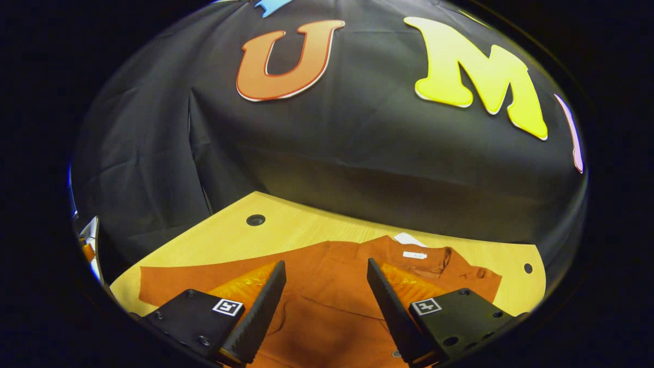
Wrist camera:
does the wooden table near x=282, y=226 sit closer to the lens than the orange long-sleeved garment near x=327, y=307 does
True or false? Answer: False.
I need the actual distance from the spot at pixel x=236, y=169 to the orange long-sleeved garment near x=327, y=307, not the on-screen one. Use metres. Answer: Just about 0.528 m.
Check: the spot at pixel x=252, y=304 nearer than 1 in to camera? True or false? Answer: False.
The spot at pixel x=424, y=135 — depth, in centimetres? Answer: The camera is 28.8 cm from the spot at pixel x=424, y=135.
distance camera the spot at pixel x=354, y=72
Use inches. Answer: 11.3 in or so.
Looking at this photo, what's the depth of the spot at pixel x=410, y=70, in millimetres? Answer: 249 mm or so.
